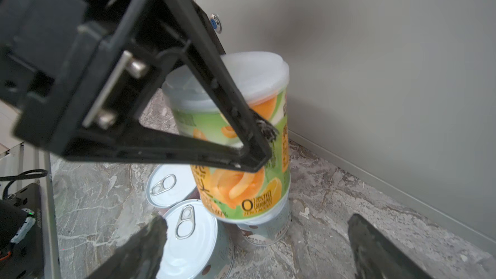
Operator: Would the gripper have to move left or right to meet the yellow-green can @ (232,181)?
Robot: The yellow-green can @ (232,181) is positioned to the gripper's left.
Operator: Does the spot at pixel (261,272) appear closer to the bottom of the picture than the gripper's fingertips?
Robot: Yes.
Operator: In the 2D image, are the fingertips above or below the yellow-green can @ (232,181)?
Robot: In the 2D image, the fingertips are below the yellow-green can @ (232,181).
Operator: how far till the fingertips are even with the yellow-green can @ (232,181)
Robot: The forward offset of the yellow-green can @ (232,181) from the gripper's fingertips along the gripper's axis is 2.0cm.
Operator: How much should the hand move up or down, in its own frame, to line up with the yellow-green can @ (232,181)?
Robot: In the eye-in-hand camera, the up/down gap between the gripper's aim and the yellow-green can @ (232,181) is 0.9cm up.
